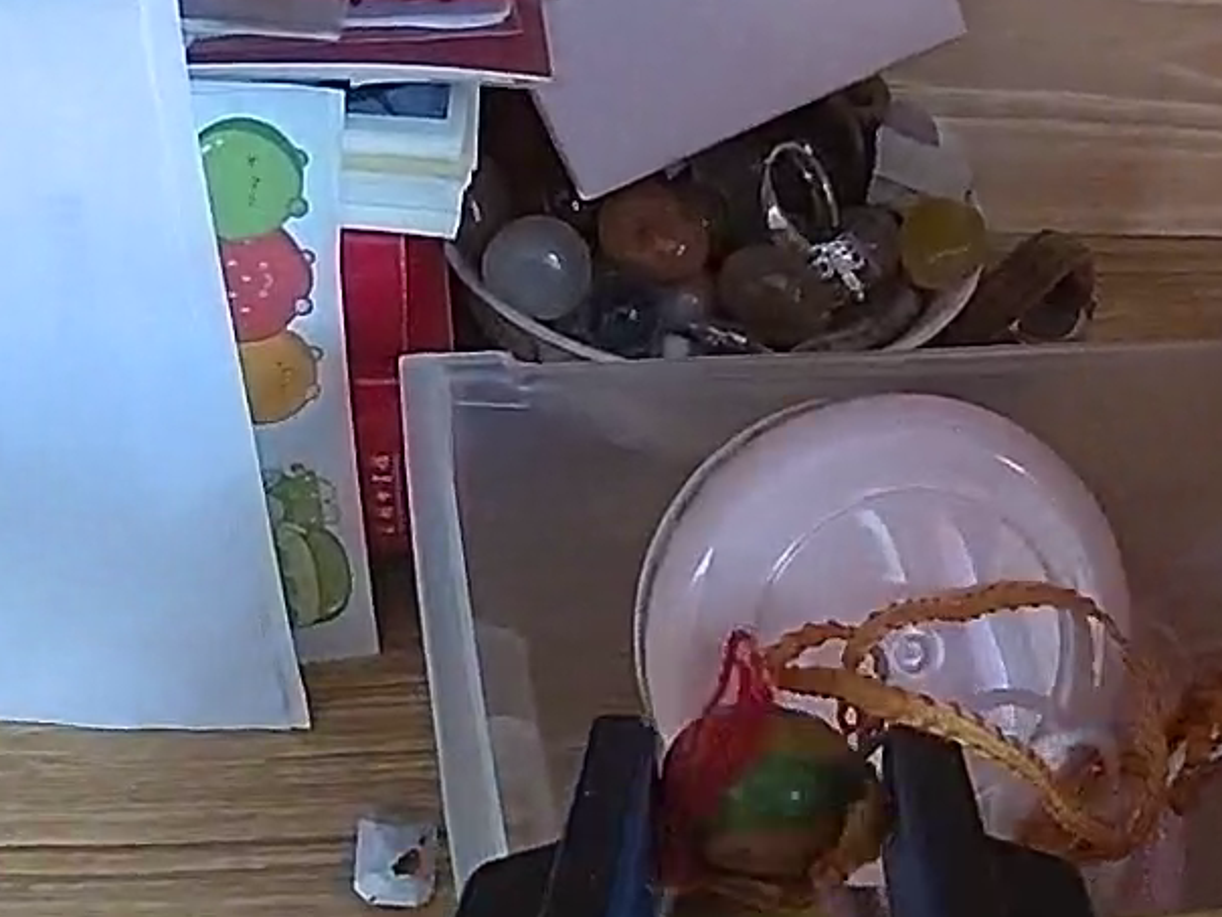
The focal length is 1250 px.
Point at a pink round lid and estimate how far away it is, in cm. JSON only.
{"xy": [885, 529], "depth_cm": 14.3}
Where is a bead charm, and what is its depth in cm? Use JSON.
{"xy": [773, 796], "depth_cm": 11.1}
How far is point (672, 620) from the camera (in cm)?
14.1
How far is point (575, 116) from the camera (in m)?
0.194
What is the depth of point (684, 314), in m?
0.208
